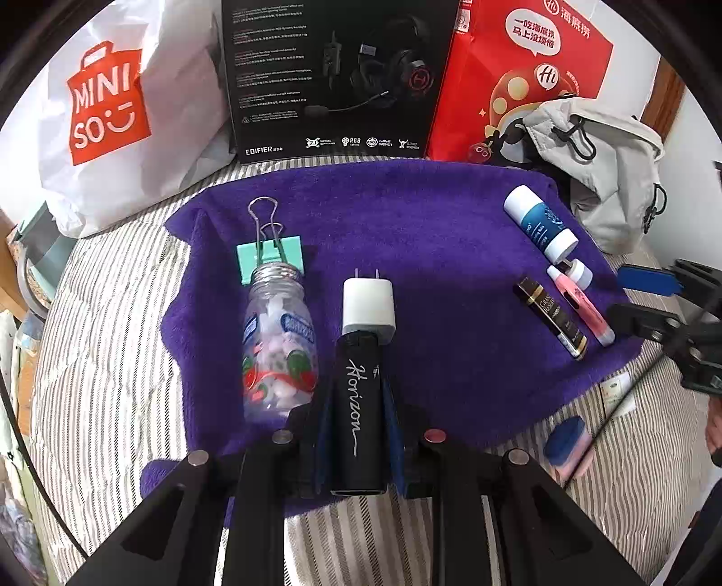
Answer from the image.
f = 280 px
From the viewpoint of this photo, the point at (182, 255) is 191 millimeters away.
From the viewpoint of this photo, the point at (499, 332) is 169 millimeters away.
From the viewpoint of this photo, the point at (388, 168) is 203 millimeters away.
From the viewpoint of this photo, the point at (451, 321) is 171 millimeters away.
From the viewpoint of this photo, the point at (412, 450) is 71 millimeters away.
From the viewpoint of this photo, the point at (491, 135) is 235 millimeters away.
